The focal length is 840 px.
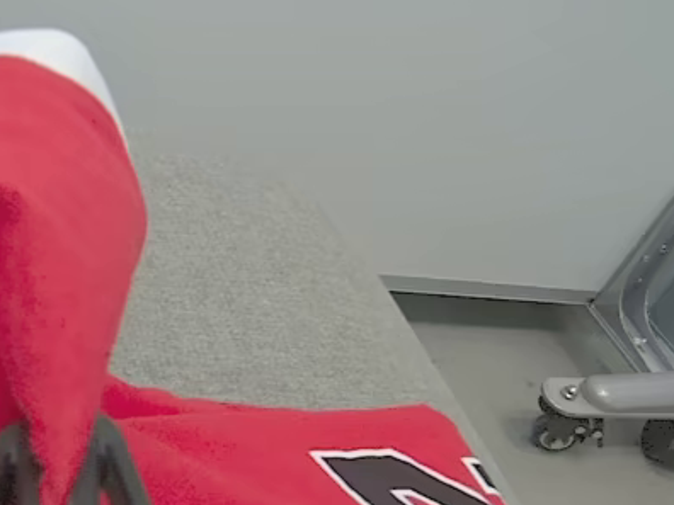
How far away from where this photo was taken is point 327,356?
334mm

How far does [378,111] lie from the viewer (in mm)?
768

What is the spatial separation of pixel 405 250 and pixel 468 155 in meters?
0.107

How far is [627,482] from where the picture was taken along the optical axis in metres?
0.883

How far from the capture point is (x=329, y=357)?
0.335 metres

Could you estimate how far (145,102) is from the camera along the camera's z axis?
682mm

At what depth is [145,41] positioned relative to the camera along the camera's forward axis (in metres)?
0.654

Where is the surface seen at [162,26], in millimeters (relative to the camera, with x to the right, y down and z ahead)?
(-131, -173, 653)

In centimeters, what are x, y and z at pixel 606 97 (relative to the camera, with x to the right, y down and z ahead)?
(21.3, -12.6, 83.5)

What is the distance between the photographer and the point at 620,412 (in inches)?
33.66

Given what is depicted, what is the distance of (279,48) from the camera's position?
0.700 metres

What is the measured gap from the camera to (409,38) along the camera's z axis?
736 millimetres

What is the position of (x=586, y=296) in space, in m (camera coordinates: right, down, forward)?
(0.242, 0.050, 0.984)
